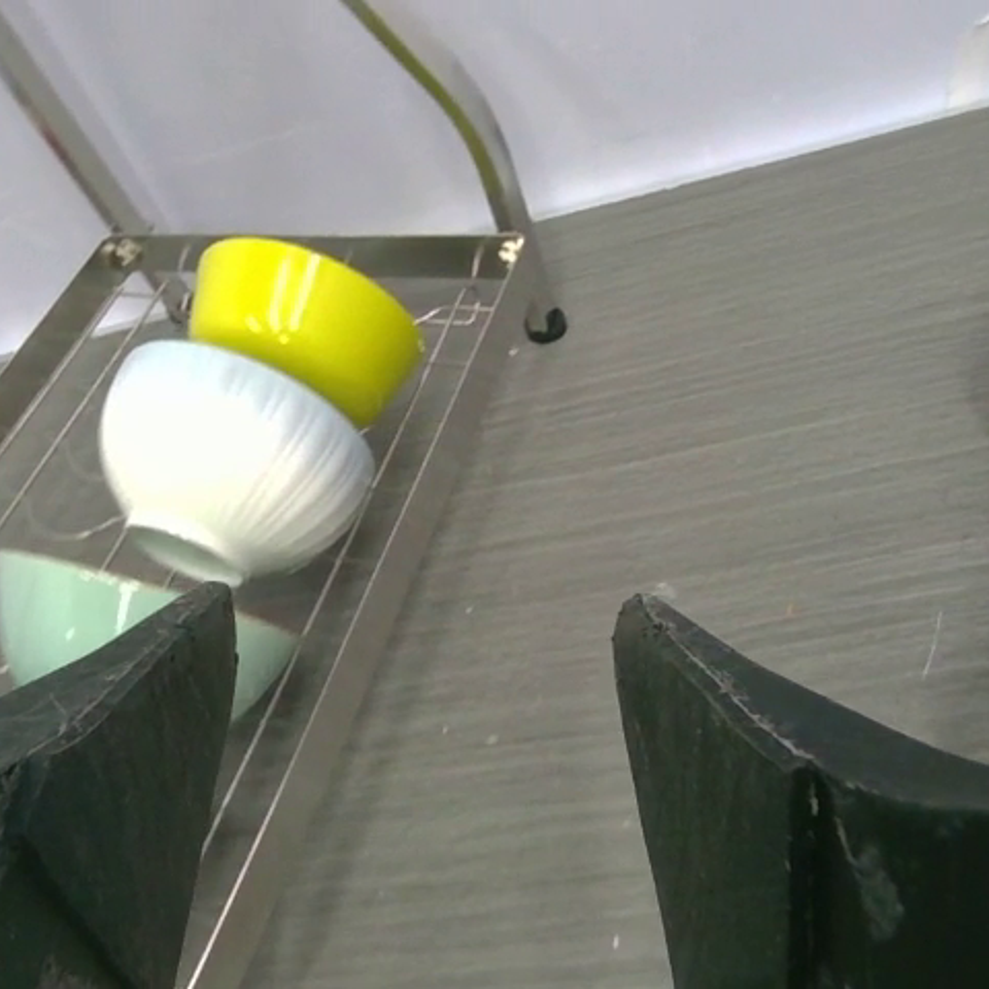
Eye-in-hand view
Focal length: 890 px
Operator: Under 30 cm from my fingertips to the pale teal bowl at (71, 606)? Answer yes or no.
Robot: yes
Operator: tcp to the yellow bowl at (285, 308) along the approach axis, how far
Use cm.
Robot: approximately 21.6 cm
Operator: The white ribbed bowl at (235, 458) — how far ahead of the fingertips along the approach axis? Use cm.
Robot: approximately 14.4 cm
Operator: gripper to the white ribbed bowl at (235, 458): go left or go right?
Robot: left
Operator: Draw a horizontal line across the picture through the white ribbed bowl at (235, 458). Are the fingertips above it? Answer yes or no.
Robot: no
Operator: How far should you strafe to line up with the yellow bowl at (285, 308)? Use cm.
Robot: left by 6.0 cm
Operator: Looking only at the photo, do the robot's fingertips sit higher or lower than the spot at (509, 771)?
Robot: higher
